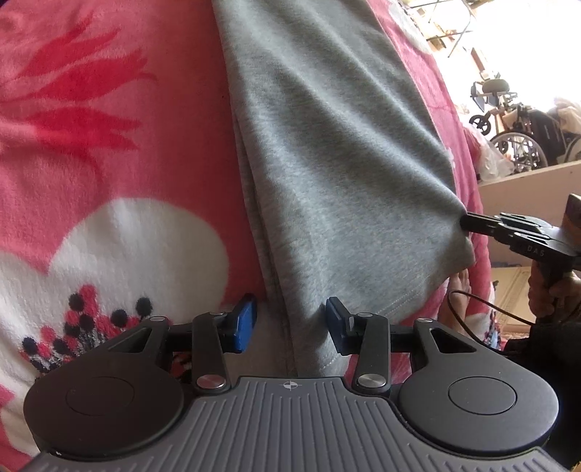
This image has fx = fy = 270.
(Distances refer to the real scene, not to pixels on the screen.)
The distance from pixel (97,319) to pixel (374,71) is 30.4 centimeters.
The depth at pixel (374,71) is 23.1 centimeters.
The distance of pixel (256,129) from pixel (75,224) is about 11.2 centimeters.
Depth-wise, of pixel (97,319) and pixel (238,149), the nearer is pixel (97,319).
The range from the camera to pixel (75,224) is 10.4 centimeters.
